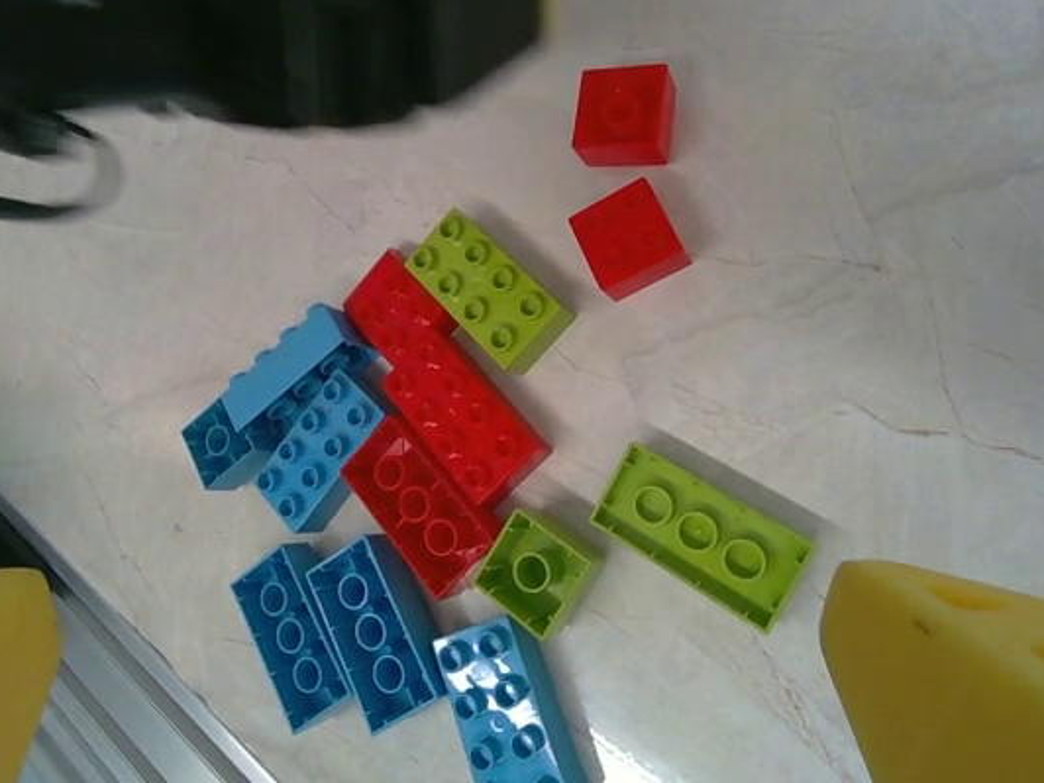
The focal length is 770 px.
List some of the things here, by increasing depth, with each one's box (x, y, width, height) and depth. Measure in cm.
green toy brick: [593, 445, 221, 187], 24.6 cm
blue toy brick: [434, 616, 153, 167], 25.8 cm
green toy brick: [477, 508, 125, 132], 26.8 cm
red toy brick: [569, 179, 122, 121], 27.3 cm
red toy brick: [573, 63, 102, 104], 27.9 cm
blue toy brick: [308, 536, 137, 198], 28.2 cm
red toy brick: [343, 418, 159, 181], 28.4 cm
red toy brick: [383, 332, 168, 176], 28.6 cm
green toy brick: [406, 210, 169, 163], 29.0 cm
blue toy brick: [232, 544, 119, 188], 29.6 cm
blue toy brick: [257, 371, 130, 163], 31.2 cm
red toy brick: [343, 249, 114, 114], 31.5 cm
blue toy brick: [222, 304, 153, 124], 31.6 cm
blue toy brick: [183, 400, 98, 91], 34.3 cm

